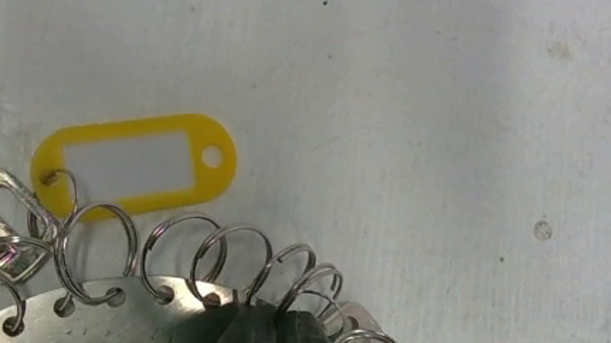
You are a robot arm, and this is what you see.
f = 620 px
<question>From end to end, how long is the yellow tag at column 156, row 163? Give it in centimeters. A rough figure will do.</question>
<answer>Maybe 5 centimeters.</answer>
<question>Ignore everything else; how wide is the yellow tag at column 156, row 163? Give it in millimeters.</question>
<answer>The yellow tag at column 156, row 163: about 23 millimeters.</answer>
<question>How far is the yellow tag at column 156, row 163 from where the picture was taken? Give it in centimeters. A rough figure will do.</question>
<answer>Maybe 15 centimeters.</answer>
